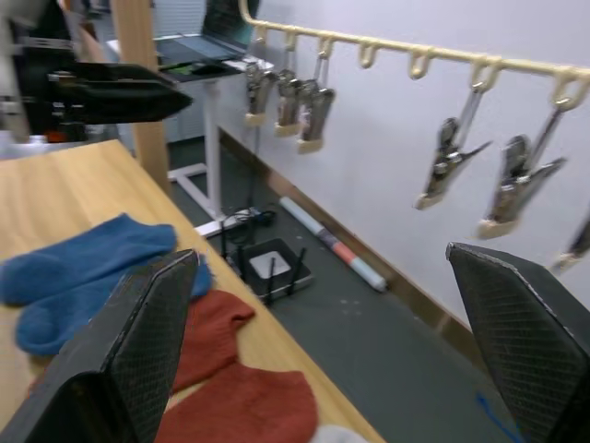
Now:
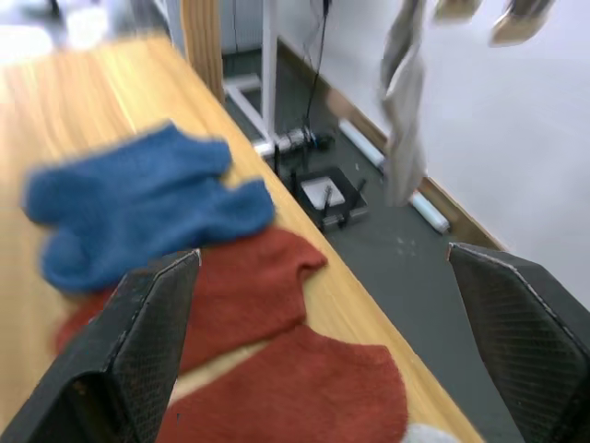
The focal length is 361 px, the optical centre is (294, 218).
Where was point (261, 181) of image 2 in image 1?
[201, 255]
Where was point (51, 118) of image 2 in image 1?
[15, 217]
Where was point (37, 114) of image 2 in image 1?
[2, 214]
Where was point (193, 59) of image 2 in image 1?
[142, 160]
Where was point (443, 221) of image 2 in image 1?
[381, 281]
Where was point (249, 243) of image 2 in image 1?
[192, 304]
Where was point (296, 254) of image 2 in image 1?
[229, 309]
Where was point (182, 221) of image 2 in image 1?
hidden
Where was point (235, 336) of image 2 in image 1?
[183, 377]
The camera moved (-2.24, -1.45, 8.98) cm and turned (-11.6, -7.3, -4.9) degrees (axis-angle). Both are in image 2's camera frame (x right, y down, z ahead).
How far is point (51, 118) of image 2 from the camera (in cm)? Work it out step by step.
Same point in image 1: (15, 217)
Lens distortion: small
Without the rotation = (15, 217) rotated by (11.6, 7.3, 4.9) degrees = (80, 125)
Disparity in x = 80 - 51 = 29 px
Pixels from centre = 80 - 294 = -214 px
Depth = (focal length * move right - pixels from centre * move ahead) / disparity = (361 * (-2.24) - (-214) * 8.98) / 29 = (-808.64 - (-1921.72)) / 29 = 1113.08 / 29 = 38.4 cm
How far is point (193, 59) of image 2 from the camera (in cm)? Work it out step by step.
Same point in image 1: (142, 160)
Lens distortion: small
Without the rotation = (142, 160) rotated by (11.6, 7.3, 4.9) degrees = (195, 75)
Disparity in y = 75 - 59 = 16 px
Pixels from centre = 75 - 218 = -143 px
Depth = (focal length * move down - pixels from centre * move ahead) / disparity = (361 * (-1.45) - (-143) * 8.98) / 16 = (-523.45 - (-1284.14)) / 16 = 760.69 / 16 = 47.5 cm
